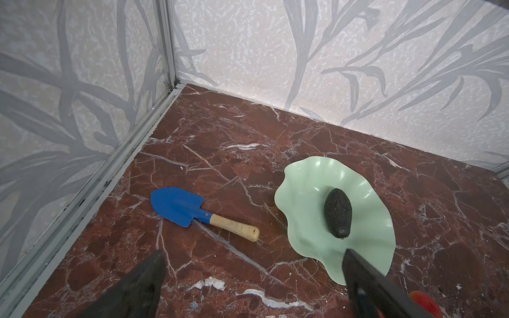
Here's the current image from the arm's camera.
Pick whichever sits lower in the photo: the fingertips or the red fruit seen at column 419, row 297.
the red fruit seen at column 419, row 297

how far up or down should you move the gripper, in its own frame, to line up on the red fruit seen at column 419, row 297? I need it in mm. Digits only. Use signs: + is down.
226

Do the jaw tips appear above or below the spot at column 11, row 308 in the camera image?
above

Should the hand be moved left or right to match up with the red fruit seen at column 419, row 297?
right

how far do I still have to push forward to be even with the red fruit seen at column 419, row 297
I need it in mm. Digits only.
97

